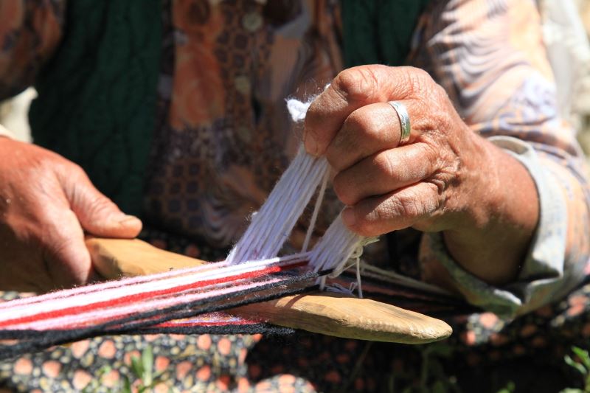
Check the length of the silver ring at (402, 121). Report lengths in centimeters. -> ~2.0 cm
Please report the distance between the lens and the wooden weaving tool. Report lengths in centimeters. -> ~55.0 cm
